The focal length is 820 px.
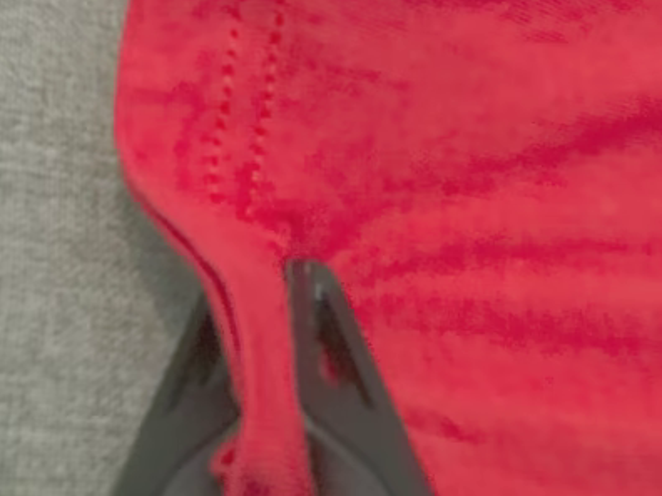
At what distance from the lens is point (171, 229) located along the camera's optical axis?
8.8cm

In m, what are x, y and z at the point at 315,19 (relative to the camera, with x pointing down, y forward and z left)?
(-0.028, 0.100, 0.002)

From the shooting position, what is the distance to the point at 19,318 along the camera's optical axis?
8.4 centimetres

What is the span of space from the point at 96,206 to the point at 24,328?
0.67 inches

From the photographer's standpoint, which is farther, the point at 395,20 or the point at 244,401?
the point at 395,20

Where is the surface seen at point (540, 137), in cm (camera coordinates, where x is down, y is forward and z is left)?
(-1.4, 10.9, -2.7)

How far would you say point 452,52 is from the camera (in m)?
0.106

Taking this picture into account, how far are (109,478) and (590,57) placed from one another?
82 mm

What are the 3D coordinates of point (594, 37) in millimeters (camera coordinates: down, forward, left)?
(-29, 114, -35)

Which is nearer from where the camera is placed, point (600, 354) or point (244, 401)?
point (244, 401)

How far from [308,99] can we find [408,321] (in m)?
0.030

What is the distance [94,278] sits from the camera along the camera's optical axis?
0.289 ft

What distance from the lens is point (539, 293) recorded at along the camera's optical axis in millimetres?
101

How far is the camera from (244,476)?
0.074 m

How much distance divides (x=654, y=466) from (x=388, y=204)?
0.138ft

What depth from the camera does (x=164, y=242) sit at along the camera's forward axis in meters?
0.093

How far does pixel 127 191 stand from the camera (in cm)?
9.4

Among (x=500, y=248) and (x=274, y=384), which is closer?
(x=274, y=384)

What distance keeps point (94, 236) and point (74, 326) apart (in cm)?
1.1

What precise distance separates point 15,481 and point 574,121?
3.18 inches

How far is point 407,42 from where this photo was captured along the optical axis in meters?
0.104
